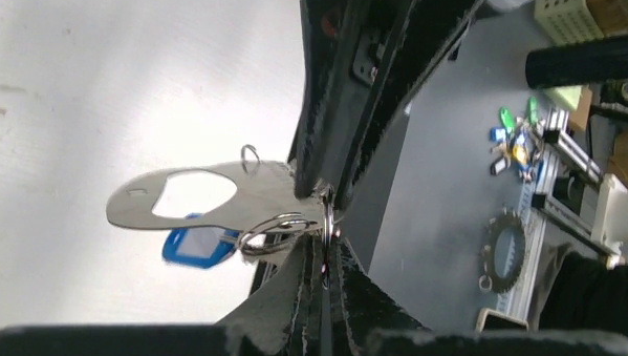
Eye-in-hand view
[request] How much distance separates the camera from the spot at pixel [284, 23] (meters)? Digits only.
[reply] 0.449
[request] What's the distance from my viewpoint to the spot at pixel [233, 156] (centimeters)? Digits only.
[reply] 42.1
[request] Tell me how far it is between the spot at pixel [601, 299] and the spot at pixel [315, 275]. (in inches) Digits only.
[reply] 44.6
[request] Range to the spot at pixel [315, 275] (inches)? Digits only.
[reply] 4.1
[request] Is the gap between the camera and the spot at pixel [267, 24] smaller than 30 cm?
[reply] no
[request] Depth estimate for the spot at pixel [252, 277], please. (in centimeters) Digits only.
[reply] 43.8
